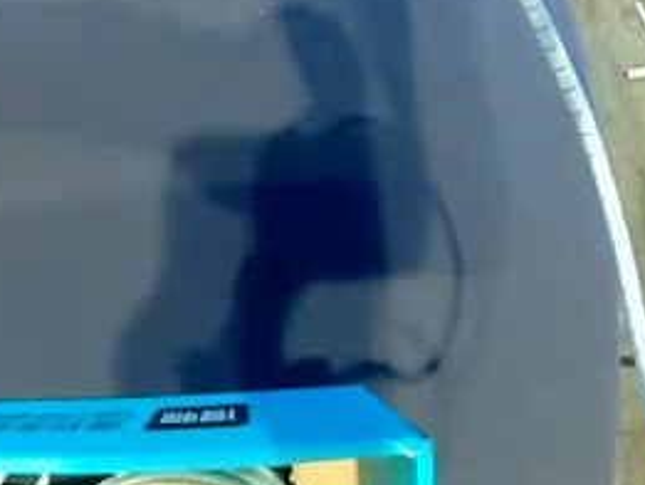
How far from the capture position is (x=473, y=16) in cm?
40.4

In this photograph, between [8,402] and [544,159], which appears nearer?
[8,402]

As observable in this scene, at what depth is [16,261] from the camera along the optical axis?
13.15 inches

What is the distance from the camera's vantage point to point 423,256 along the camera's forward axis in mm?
375

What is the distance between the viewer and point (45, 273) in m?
0.34

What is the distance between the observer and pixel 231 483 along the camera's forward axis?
252mm

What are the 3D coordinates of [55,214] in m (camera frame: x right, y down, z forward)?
(-0.190, -0.025, 0.342)

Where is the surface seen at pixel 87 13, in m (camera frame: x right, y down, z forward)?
(-0.181, -0.189, 0.360)

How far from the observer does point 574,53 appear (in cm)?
41.8

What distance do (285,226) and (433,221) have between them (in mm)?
109

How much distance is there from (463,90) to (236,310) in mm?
244

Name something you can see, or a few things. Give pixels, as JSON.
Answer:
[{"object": "ribbed pale cable", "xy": [591, 147]}]

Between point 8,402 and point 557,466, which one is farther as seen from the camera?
point 557,466

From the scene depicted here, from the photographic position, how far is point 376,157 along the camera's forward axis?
378 millimetres

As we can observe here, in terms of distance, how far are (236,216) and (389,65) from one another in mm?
166

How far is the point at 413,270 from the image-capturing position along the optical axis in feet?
1.22

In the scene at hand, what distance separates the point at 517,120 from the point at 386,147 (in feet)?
0.39
